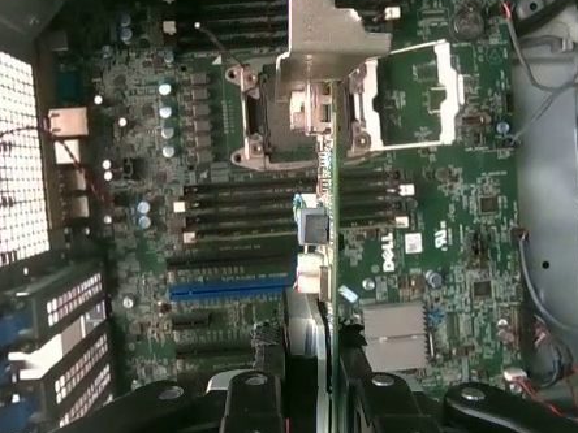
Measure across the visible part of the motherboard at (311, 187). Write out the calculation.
Physical span ≈ 27.7 cm
Edges: (107, 197), (515, 178)
Span in the image = √((515 - 107)² + (197 - 178)²) = 408 px
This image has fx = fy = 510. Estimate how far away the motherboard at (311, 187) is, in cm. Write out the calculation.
Distance from the camera = focal length × physical span / span in the image = 510 × 27.7 / 408 = 34.6 cm
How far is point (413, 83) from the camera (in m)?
0.346
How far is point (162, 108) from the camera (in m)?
0.337
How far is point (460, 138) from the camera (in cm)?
34.8
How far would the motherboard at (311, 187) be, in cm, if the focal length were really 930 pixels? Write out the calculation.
Distance from the camera = focal length × physical span / span in the image = 930 × 27.7 / 408 = 63.1 cm
